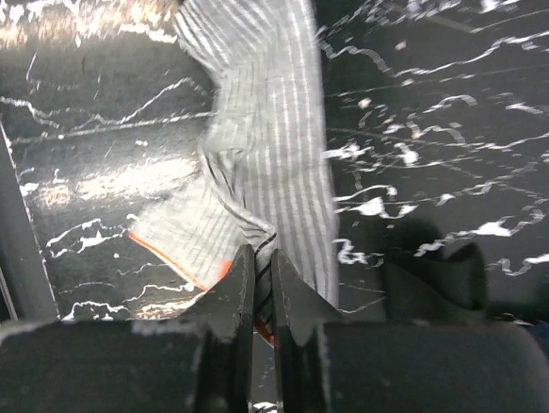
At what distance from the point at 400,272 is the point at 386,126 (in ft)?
0.36

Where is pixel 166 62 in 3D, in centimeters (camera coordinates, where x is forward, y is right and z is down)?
(25.3, -7.5, -9.9)

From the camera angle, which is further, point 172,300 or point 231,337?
point 172,300

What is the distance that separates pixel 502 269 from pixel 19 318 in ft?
1.32

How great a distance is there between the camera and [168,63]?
253mm

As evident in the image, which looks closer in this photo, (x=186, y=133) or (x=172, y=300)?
(x=186, y=133)

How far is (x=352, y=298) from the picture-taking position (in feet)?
1.00

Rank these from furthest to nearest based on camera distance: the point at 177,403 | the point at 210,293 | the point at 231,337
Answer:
the point at 210,293
the point at 231,337
the point at 177,403

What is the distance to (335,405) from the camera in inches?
1.62

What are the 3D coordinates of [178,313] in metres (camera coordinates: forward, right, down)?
(0.288, -0.076, 0.084)

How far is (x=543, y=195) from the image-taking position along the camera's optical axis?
0.31m

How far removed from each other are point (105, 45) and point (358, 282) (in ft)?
0.84

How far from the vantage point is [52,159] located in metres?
0.26

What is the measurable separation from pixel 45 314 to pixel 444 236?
32.4cm

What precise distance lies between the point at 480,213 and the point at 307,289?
0.865 feet

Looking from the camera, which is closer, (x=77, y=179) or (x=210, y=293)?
(x=210, y=293)

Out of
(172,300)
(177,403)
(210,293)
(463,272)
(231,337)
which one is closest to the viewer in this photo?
(177,403)

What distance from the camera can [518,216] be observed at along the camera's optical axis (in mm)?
310

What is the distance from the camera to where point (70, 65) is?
0.25m

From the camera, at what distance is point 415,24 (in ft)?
0.88

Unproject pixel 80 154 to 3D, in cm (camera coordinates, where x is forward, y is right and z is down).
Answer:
(25.8, -13.7, -3.7)

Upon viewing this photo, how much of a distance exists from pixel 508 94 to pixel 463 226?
0.11 metres

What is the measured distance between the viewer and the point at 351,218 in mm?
292
